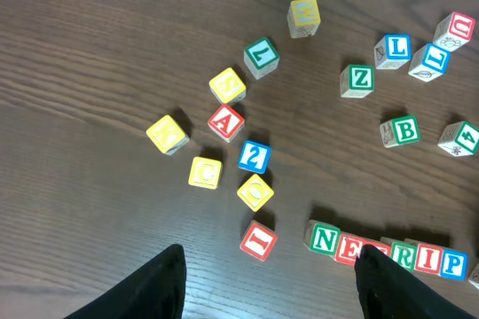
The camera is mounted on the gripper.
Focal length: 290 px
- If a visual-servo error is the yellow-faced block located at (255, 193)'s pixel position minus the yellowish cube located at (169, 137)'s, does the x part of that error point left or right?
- Right
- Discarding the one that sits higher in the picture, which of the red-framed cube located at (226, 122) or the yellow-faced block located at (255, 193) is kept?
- The yellow-faced block
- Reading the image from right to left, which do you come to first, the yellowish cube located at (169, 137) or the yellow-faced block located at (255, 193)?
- The yellow-faced block
